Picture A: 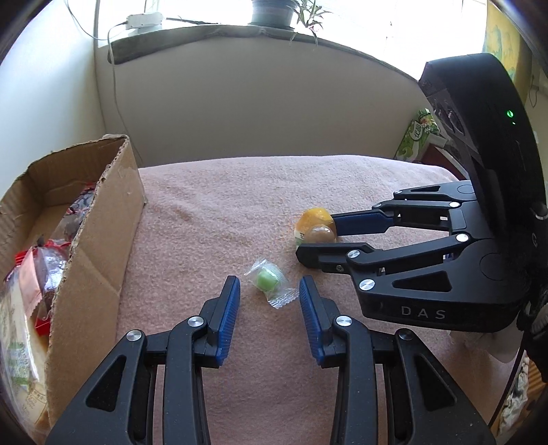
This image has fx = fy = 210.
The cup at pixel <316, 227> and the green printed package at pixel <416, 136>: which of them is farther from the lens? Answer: the green printed package
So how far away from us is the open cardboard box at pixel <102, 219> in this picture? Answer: roughly 8.9 cm
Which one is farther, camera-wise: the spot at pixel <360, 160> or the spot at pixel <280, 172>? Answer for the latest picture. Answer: the spot at pixel <360, 160>
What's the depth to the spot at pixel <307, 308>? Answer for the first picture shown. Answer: roughly 9.5 cm
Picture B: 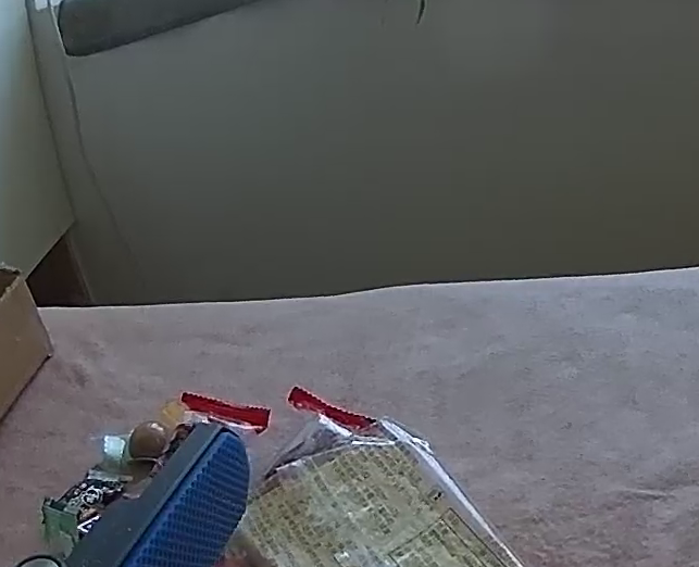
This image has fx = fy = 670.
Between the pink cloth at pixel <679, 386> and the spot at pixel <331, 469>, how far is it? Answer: roughly 20.5 cm
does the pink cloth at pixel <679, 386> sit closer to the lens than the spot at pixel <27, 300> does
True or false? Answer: true
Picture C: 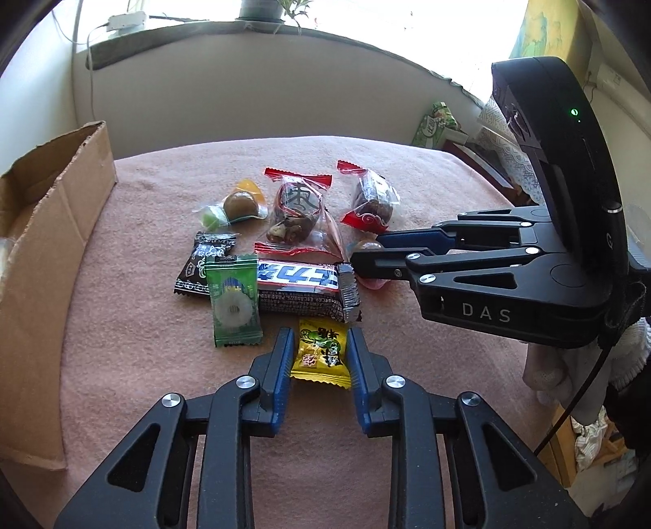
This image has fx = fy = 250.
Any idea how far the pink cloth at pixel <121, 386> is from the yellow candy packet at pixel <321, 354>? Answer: roughly 10.3 cm
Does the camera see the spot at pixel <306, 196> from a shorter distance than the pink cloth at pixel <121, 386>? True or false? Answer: false
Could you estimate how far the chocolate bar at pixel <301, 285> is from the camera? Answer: roughly 12.7 cm
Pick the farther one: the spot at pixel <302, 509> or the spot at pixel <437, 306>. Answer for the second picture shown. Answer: the spot at pixel <437, 306>
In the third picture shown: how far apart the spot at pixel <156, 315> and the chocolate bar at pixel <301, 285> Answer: roughly 8.3 cm
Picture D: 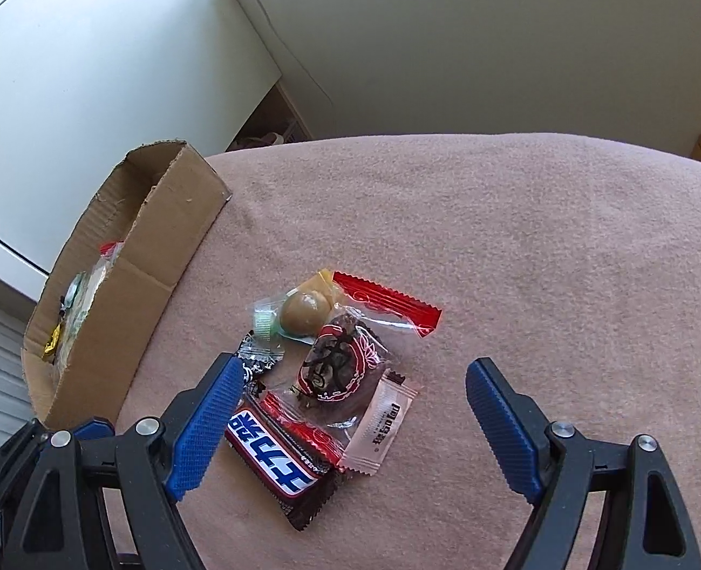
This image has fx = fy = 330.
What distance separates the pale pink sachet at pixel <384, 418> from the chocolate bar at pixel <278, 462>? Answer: roughly 5.3 cm
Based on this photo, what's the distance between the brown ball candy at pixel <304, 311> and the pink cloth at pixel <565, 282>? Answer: roughly 13.5 cm
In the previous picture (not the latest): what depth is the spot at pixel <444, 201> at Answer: roughly 26.8 cm
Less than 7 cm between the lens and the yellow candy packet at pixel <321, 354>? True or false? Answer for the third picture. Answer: false
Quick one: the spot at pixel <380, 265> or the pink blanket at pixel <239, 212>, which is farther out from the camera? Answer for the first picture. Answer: the pink blanket at pixel <239, 212>
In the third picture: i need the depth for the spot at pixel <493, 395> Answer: roughly 12.1 cm
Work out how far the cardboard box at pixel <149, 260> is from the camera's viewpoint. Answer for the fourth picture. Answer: roughly 20.8 cm
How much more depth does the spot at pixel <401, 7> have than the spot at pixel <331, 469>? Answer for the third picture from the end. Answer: roughly 47.3 cm
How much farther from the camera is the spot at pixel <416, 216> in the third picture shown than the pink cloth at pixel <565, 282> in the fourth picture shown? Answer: 8.8 cm
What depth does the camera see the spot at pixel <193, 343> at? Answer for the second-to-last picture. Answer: roughly 11.2 cm
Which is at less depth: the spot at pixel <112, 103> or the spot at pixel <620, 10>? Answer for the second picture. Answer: the spot at pixel <620, 10>
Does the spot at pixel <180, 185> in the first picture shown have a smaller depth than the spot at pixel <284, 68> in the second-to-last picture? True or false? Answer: true
